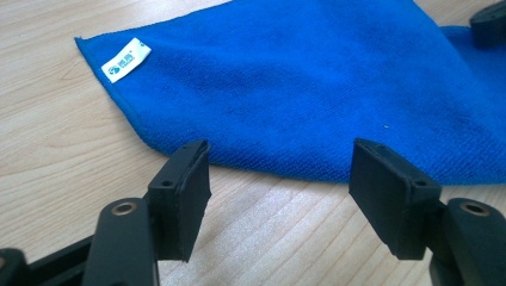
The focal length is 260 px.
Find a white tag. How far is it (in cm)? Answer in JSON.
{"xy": [134, 53], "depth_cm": 18.7}
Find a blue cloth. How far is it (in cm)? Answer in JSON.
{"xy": [278, 78], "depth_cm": 17.8}
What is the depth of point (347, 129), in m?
0.157
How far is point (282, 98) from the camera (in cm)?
17.1
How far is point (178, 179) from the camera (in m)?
0.072
